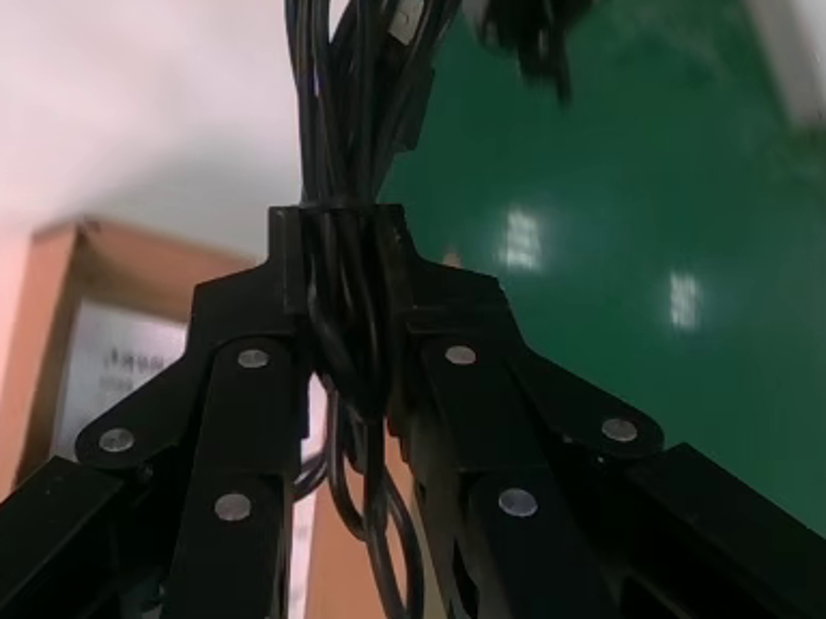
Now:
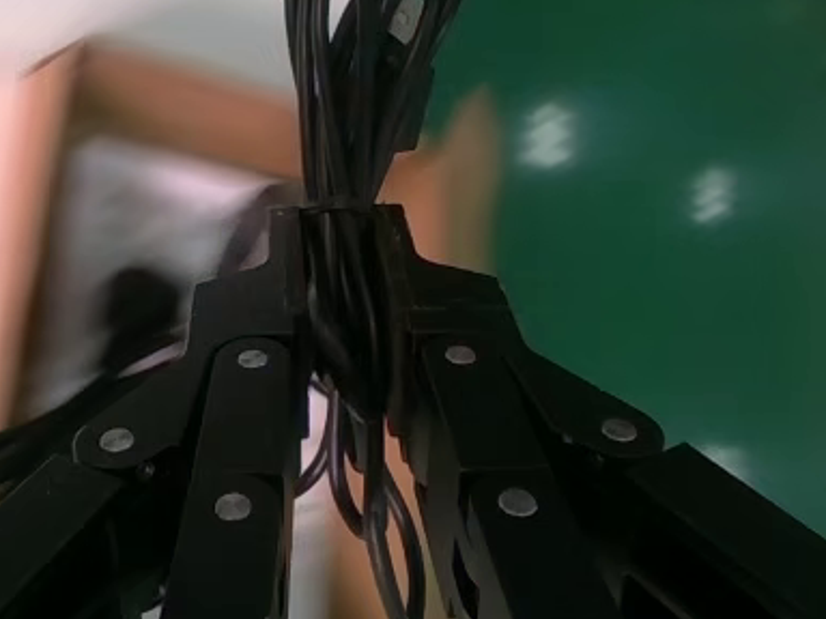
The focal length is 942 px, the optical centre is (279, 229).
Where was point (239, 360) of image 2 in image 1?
on the gripper
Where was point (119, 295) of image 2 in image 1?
hidden
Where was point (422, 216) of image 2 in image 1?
hidden
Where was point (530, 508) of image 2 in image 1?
on the gripper
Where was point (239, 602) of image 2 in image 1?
on the gripper
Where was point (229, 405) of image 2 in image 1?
on the gripper
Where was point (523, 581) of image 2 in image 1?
on the gripper
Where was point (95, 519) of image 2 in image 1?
on the gripper
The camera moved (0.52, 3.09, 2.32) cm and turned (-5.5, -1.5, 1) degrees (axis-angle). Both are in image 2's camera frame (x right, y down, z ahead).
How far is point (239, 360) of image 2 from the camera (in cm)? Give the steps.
In image 1: it moves with the camera, so can't triangulate
Depth by eye ≈ 11.5 cm
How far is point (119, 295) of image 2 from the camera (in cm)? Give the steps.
In image 1: hidden, so can't triangulate
Depth by eye ≈ 40.2 cm
